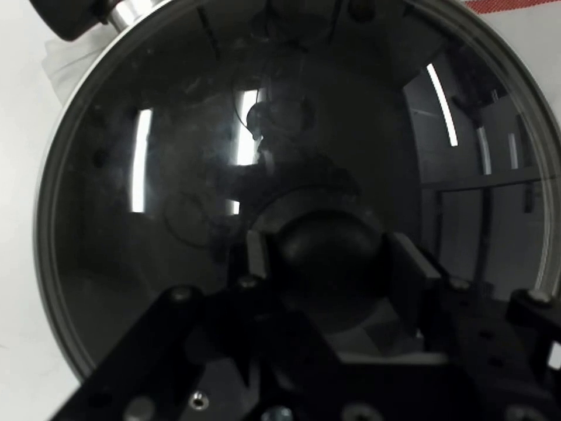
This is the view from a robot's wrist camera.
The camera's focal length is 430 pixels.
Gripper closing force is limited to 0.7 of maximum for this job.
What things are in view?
A glass lid with a knob, a dark handle, a white surface, a bit of red and white cloth, and the gripper
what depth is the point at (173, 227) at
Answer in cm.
21.1
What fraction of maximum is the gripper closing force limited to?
0.7 of maximum
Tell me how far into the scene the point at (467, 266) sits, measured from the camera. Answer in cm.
22.1
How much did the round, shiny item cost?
The photo doesn't show its price, so I can't tell.
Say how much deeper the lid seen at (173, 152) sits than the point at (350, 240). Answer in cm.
5.1
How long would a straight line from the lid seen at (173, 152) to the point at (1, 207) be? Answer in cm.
17.7
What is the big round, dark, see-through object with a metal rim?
A glass lid
